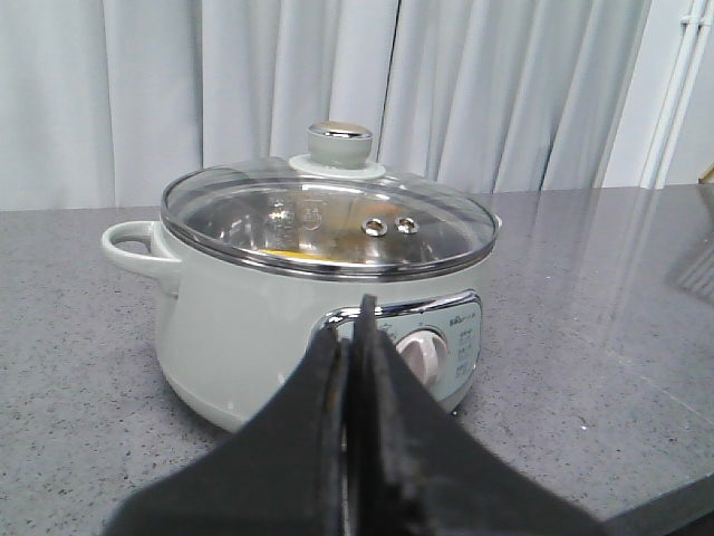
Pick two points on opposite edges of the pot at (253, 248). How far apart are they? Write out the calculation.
Actual size ≈ 20.6 cm
Edges: (158, 288), (487, 256)
Size in the image = √((487 - 158)² + (288 - 256)²) = 331 px
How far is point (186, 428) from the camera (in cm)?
36.9
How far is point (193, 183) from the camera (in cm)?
40.2
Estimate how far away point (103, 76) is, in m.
0.702
